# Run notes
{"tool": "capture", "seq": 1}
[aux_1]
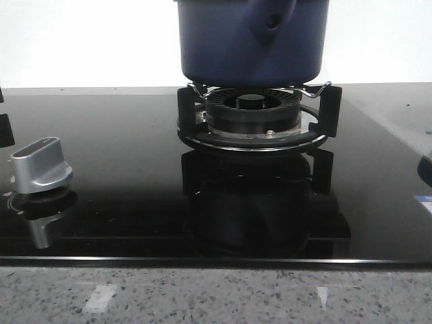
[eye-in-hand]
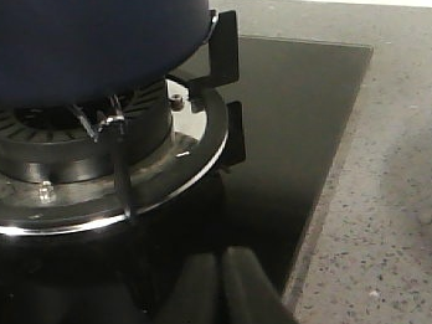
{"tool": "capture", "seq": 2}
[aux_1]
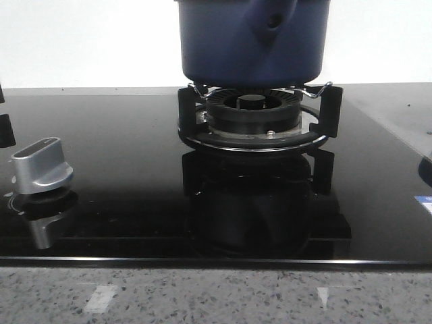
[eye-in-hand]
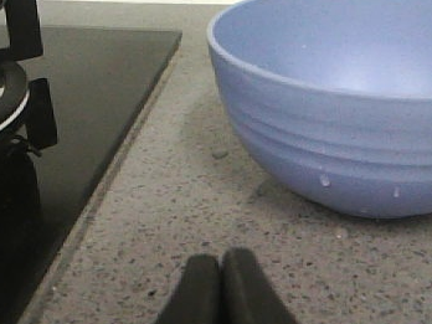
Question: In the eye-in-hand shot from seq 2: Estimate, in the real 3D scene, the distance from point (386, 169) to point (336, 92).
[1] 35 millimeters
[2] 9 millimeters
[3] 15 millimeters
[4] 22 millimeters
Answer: 1

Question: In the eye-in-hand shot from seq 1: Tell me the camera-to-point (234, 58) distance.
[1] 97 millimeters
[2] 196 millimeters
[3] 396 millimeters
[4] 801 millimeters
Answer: 3

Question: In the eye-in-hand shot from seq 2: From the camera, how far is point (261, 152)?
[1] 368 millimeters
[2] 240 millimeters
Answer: 2

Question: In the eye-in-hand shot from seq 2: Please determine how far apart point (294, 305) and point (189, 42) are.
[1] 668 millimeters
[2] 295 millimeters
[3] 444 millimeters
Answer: 2

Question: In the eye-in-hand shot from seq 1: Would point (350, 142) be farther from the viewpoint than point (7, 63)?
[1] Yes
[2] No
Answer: 1

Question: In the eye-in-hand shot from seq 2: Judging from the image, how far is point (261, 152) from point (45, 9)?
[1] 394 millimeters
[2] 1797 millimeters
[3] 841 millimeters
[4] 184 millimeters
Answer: 1

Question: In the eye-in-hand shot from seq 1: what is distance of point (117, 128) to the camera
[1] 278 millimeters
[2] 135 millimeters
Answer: 1

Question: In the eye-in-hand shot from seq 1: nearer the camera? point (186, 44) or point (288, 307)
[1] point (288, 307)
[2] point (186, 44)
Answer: 1

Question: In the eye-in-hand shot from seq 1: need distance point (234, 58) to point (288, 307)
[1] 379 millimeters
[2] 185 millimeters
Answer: 2

